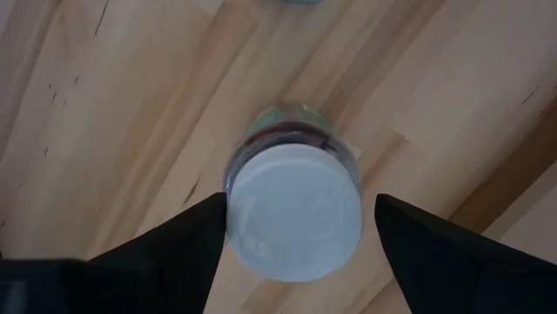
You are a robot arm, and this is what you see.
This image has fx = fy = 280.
Depth estimate for the white-capped bottle at (294, 209), please. A rough figure will do. Reply in plain English.

The white-capped bottle at (294, 209) has a depth from the camera of 99 millimeters.

Depth estimate for the surface at (238, 191), please. A rough figure will do. Reply in plain English.

The surface at (238, 191) has a depth from the camera of 98 millimeters.

Depth estimate for the surface at (507, 74), please. A rough figure will do. Reply in plain English.

The surface at (507, 74) has a depth from the camera of 194 millimeters.

Depth estimate for the surface at (283, 31), please. A rough figure will do. Reply in plain English.

The surface at (283, 31) has a depth from the camera of 187 millimeters.

